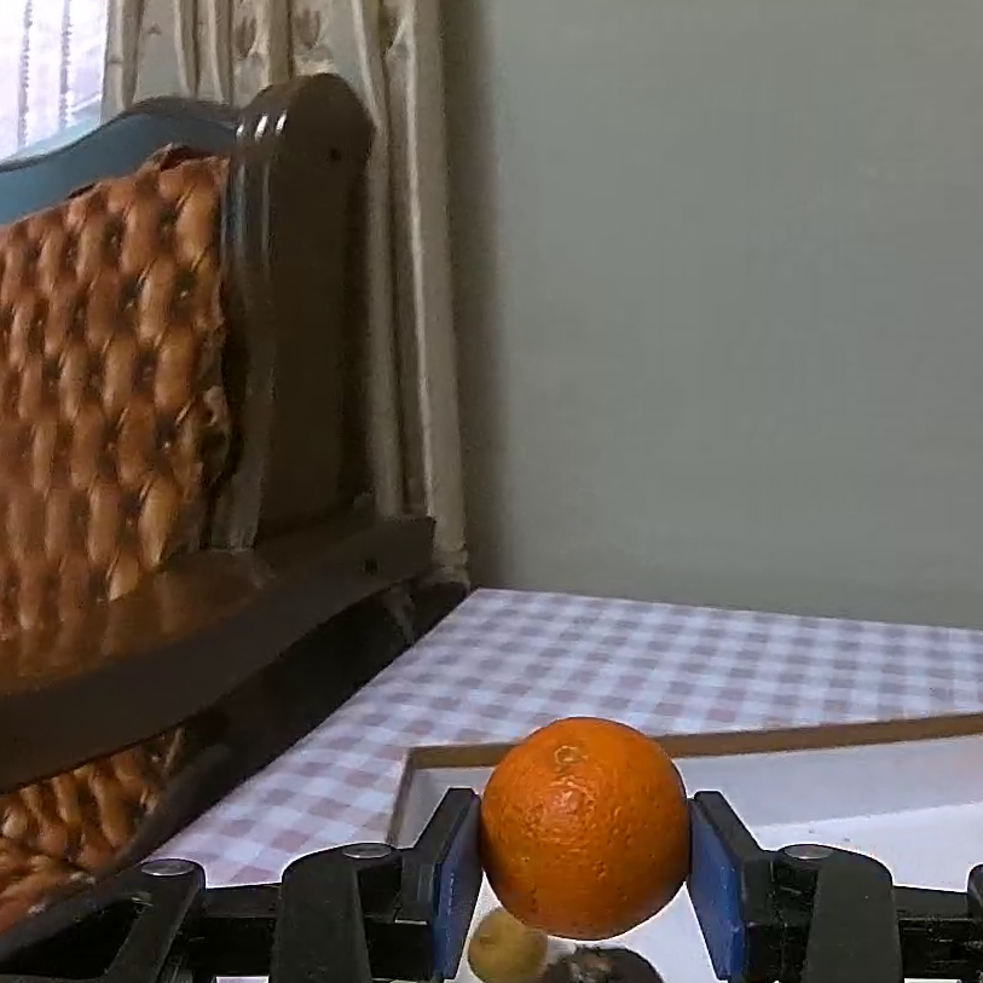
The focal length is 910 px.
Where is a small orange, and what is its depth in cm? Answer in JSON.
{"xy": [583, 815], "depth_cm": 13.6}
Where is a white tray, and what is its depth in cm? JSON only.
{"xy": [938, 798], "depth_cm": 37.3}
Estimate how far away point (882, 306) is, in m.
0.587
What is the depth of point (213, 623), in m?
0.443
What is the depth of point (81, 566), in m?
0.573
